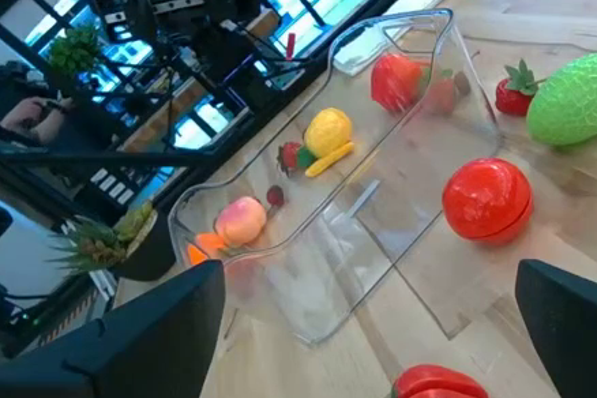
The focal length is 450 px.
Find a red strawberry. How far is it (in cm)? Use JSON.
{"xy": [517, 87], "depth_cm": 33.2}
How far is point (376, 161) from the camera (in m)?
0.440
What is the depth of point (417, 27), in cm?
60.4
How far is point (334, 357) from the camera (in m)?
0.304
